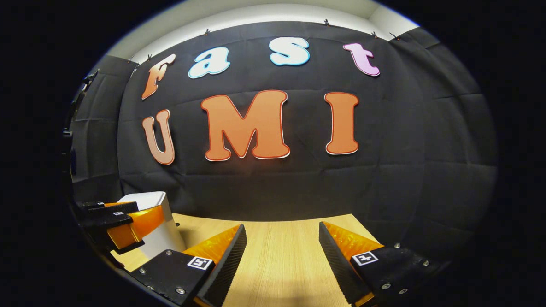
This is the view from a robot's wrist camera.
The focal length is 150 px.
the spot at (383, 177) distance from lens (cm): 58.3
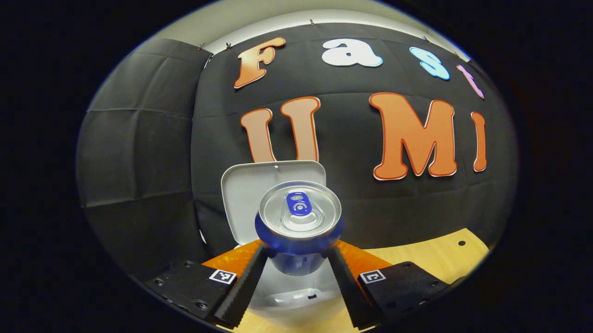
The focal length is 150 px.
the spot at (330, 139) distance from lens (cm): 45.5
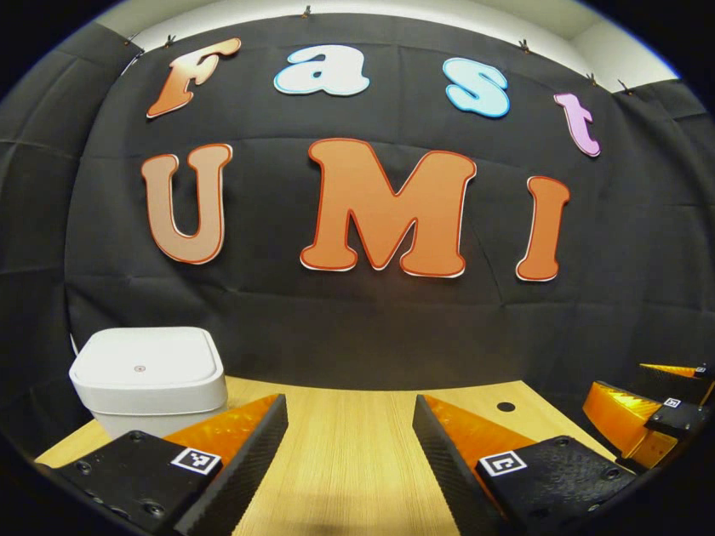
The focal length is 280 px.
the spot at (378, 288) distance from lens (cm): 57.8
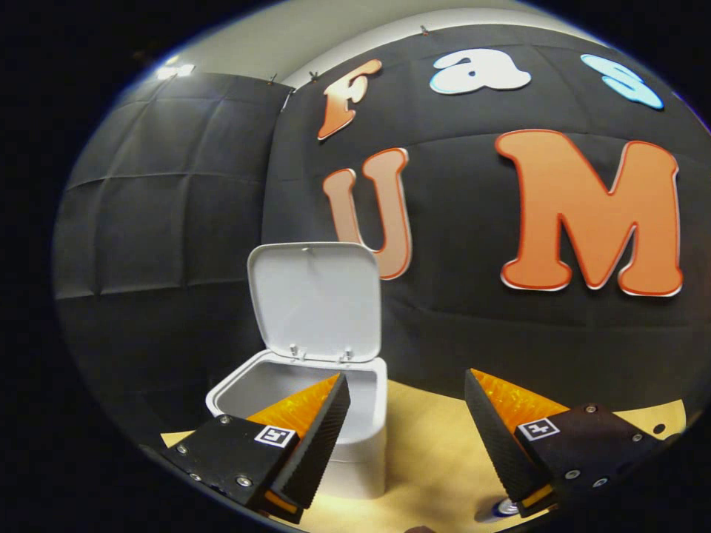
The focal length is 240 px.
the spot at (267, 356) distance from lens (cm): 32.7
